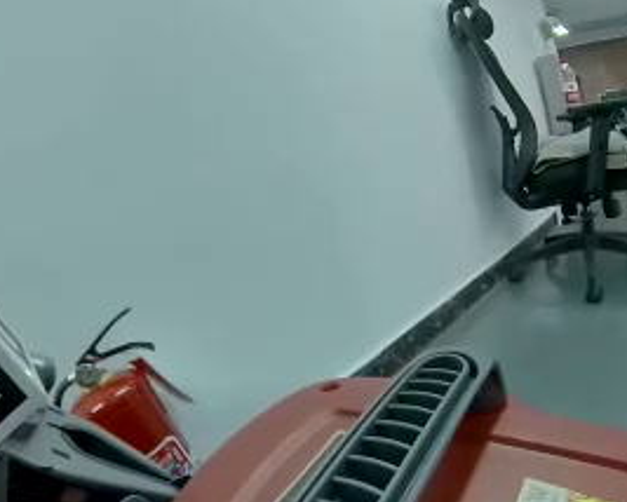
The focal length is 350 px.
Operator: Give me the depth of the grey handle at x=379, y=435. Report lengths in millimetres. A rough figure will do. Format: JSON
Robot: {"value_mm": 102}
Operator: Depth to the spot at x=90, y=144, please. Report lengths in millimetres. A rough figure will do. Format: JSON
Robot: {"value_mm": 552}
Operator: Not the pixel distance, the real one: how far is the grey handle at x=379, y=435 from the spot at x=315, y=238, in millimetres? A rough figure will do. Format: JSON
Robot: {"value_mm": 731}
